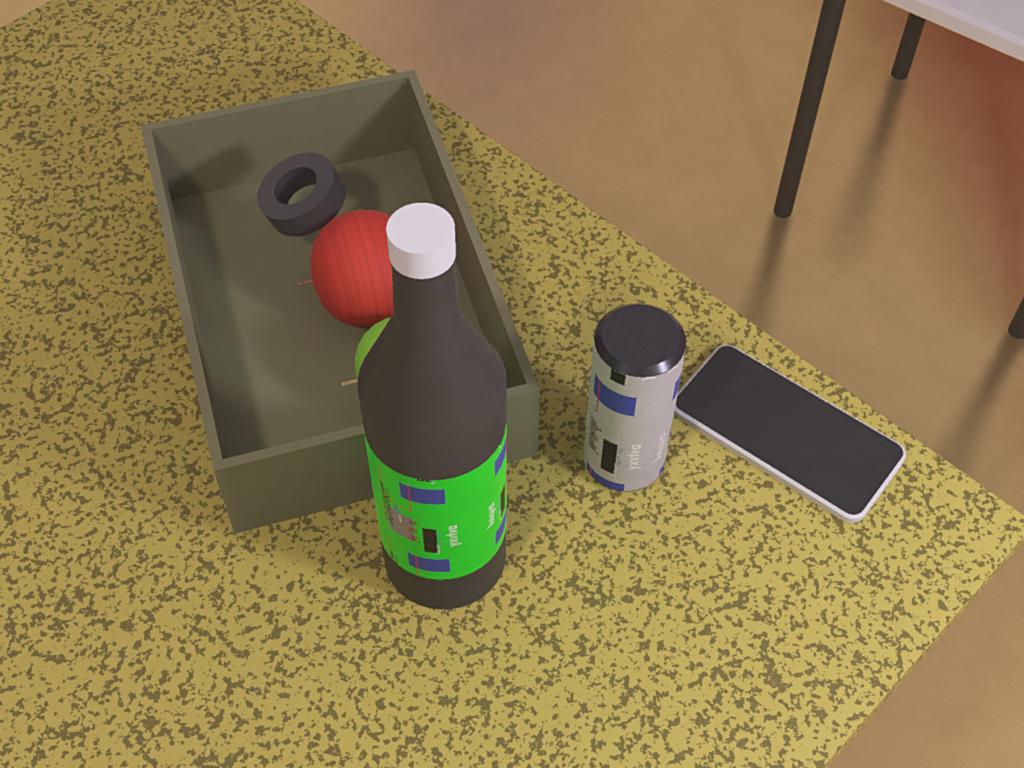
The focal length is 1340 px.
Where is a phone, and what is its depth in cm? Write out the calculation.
Position in the image: (789, 433)
Opposite edges: (695, 373), (883, 489)
Size in pixels = sqrt((883 - 695)**2 + (489 - 373)**2) = 221 px
Real size ~ 14.4 cm
Distance = focal length * real size / size in pixels = 1340 * 14.4 / 221 = 87.3 cm
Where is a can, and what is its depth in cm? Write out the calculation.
Position in the image: (632, 395)
Opposite edges: (589, 392), (675, 402)
Size in pixels = sqrt((675 - 589)**2 + (402 - 392)**2) = 87 px
Real size ~ 5.1 cm
Distance = focal length * real size / size in pixels = 1340 * 5.1 / 87 = 78.6 cm
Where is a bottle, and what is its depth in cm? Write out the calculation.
Position in the image: (435, 425)
Opposite edges: (360, 407), (505, 405)
Size in pixels = sqrt((505 - 360)**2 + (407 - 405)**2) = 145 px
Real size ~ 7.3 cm
Distance = focal length * real size / size in pixels = 1340 * 7.3 / 145 = 67.5 cm
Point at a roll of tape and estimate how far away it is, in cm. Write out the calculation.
Position in the image: (309, 208)
Opposite edges: (268, 219), (335, 169)
Size in pixels = sqrt((335 - 268)**2 + (219 - 169)**2) = 84 px
Real size ~ 5.7 cm
Distance = focal length * real size / size in pixels = 1340 * 5.7 / 84 = 90.9 cm
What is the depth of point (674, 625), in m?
0.808
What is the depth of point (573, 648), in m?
0.799
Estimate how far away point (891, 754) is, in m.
1.532
